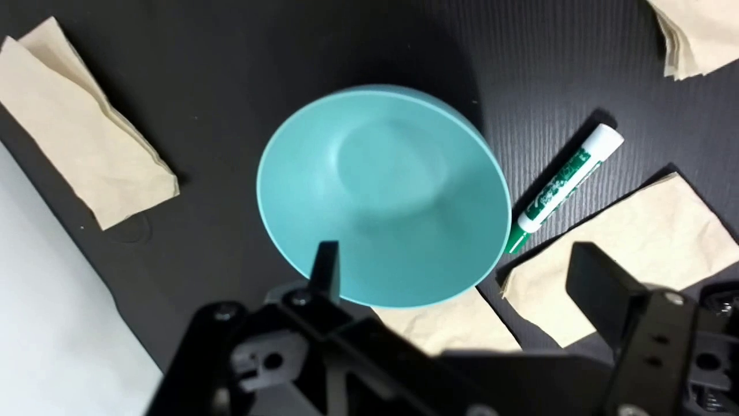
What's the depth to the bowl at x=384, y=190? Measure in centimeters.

34.2 centimeters

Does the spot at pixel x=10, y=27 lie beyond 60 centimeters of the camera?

No

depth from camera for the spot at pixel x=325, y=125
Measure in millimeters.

302 millimeters

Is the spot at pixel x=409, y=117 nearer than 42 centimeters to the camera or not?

Yes

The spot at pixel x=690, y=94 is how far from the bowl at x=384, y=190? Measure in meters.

0.213 meters

